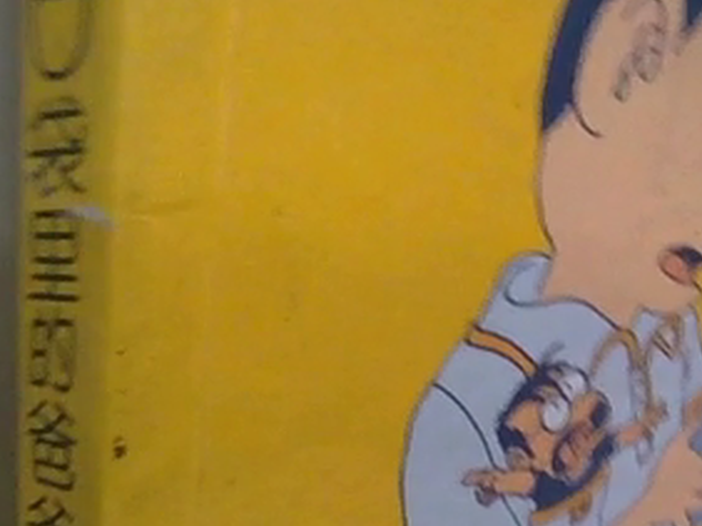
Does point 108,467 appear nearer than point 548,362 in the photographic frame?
Yes

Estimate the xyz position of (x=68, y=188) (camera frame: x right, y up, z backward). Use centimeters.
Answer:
(-1.9, 0.5, -6.9)

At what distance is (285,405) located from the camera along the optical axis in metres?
0.078

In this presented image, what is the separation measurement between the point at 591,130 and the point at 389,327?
0.027m

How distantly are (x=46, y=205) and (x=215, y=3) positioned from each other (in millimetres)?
18

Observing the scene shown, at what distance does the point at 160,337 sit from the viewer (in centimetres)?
7.1

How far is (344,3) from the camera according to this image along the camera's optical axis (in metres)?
0.073

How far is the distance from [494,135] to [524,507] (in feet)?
0.130

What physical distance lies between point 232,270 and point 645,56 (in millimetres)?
44

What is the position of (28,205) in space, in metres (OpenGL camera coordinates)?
(-0.022, 0.004, -0.071)

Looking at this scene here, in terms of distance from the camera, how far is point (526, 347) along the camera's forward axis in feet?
0.304

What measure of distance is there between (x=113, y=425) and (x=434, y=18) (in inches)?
1.52

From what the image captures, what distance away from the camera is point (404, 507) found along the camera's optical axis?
3.51 inches

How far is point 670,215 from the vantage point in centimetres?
9.9

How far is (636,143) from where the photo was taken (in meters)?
0.093

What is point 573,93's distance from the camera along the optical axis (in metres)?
0.087

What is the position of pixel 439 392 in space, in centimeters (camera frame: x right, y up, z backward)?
(0.8, -1.2, -8.8)

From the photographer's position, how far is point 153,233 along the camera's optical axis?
0.069 m

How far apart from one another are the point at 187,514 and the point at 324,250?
23 mm

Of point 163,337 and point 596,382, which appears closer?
point 163,337
